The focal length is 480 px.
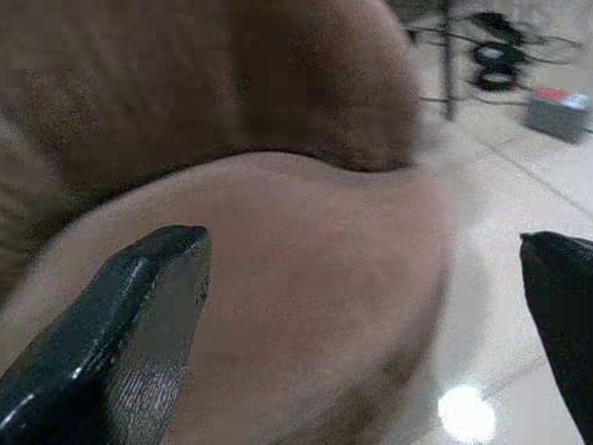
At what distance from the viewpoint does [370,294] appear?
57.6 centimetres

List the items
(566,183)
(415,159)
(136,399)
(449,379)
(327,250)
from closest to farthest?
(136,399) → (327,250) → (415,159) → (449,379) → (566,183)

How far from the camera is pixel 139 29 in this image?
0.763 meters

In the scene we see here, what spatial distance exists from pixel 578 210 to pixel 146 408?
3.874ft

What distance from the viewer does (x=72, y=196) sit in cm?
80.4

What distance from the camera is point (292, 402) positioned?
0.518 meters

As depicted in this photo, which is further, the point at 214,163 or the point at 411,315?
the point at 214,163

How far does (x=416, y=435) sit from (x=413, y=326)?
330mm

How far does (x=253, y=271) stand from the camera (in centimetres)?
61.2

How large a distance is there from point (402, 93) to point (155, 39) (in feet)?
1.328

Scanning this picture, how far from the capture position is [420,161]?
2.489 feet

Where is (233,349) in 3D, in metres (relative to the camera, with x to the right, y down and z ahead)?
(-0.069, 0.141, 0.545)

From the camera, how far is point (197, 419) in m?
0.512

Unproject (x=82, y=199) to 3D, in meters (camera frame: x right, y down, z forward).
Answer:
(-0.352, -0.039, 0.817)

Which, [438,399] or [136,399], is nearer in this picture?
[136,399]

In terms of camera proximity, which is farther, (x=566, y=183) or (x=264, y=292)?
(x=566, y=183)

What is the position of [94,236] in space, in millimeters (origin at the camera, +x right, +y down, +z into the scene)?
(-311, 21, 765)

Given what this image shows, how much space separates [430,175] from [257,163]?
0.289 m

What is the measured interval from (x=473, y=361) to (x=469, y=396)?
0.068 meters

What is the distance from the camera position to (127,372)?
0.067m

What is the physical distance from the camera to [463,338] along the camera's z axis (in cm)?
90.5

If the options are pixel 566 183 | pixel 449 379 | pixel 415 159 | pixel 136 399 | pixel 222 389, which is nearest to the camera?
pixel 136 399

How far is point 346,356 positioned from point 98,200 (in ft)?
1.713
